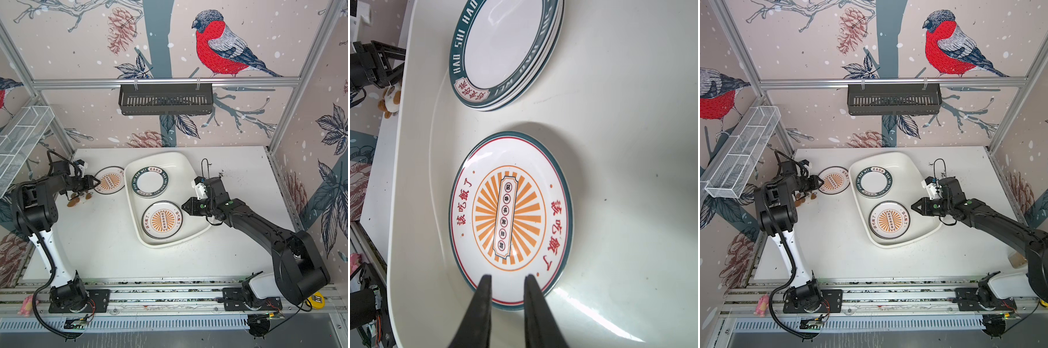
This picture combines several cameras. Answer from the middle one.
Counting only the direction the gripper points, the binned sunburst plate located at column 510, row 218 is ahead of the jaw tips by 11.7 centimeters.
